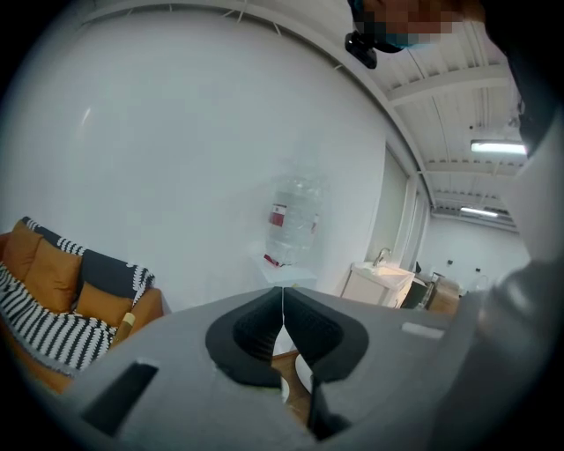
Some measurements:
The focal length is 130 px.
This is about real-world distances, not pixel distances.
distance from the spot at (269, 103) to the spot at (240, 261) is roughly 101.8cm
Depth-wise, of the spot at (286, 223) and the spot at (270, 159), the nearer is the spot at (286, 223).
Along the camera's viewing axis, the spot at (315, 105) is 81.3cm out.
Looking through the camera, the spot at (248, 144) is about 68.3cm away.
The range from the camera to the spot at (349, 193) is 107.9cm.
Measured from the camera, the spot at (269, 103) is 68.0cm away.
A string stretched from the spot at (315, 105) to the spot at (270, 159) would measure 63.2cm.
